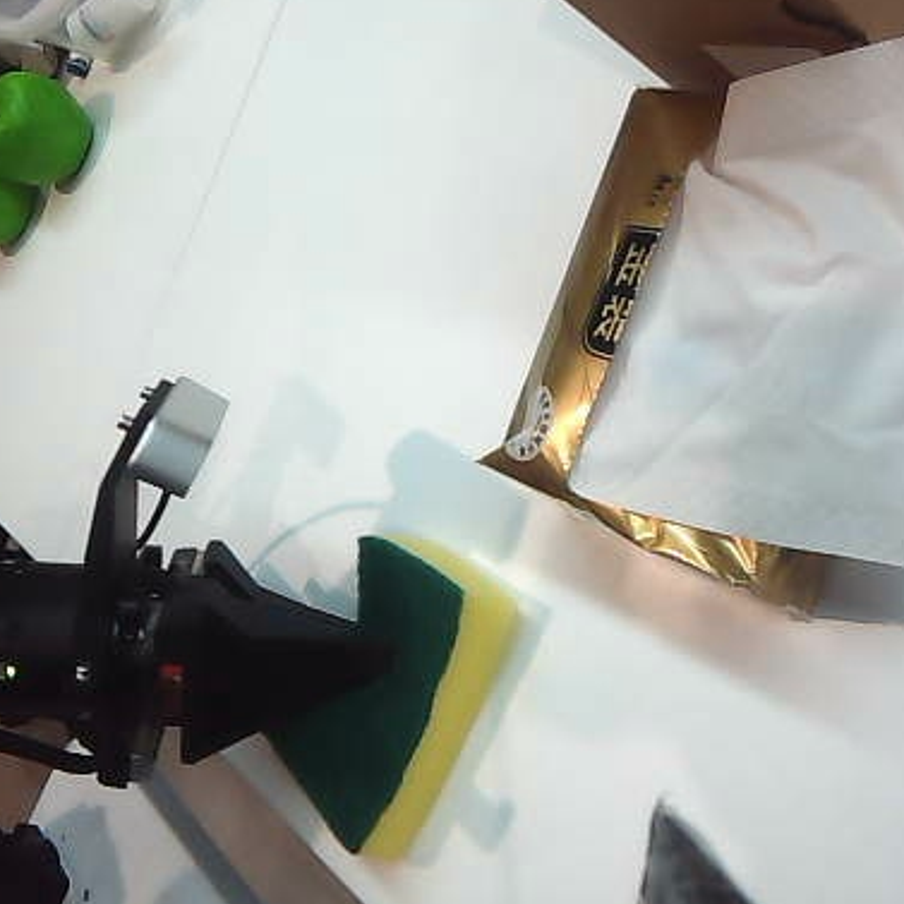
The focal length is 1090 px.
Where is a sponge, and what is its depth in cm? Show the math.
Position in the image: (432, 696)
Edges: (326, 827), (456, 557)
Apparent size = sqrt((456 - 326)**2 + (827 - 557)**2) = 300 px
Physical size ~ 11.4 cm
Distance from the camera = focal length * physical size / apparent size = 1090 * 11.4 / 300 = 41.4 cm
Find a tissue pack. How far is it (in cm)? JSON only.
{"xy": [746, 358], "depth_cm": 28.8}
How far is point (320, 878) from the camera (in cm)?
44.6
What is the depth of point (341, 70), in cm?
58.9
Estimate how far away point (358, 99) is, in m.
0.569
